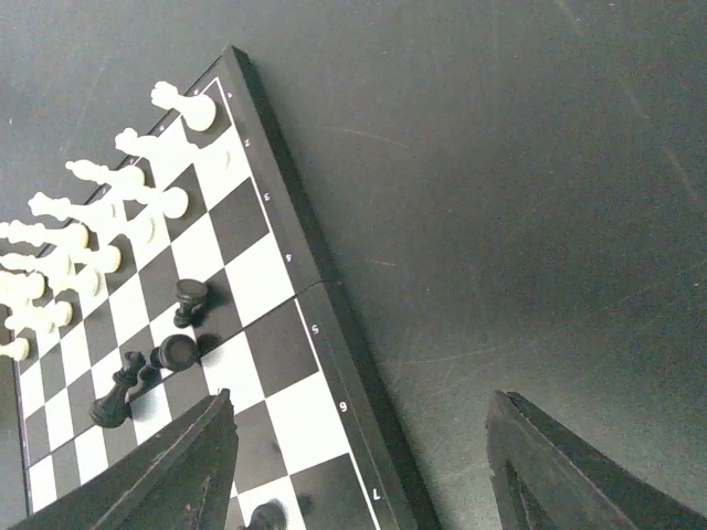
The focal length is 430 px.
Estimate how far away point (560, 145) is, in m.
0.14
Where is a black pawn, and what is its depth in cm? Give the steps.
Location: (192, 292)
Edge pixels: (189, 323), (192, 279)
Size in the image = √((192 − 189)² + (323 − 279)²) = 44 px
Actual size ≈ 2.2 cm
Distance = focal length × actual size / size in the image = 430 × 2.2 / 44 = 21.5 cm
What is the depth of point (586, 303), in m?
0.14
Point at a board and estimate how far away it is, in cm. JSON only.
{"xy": [323, 447], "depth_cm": 16.5}
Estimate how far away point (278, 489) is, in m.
0.17
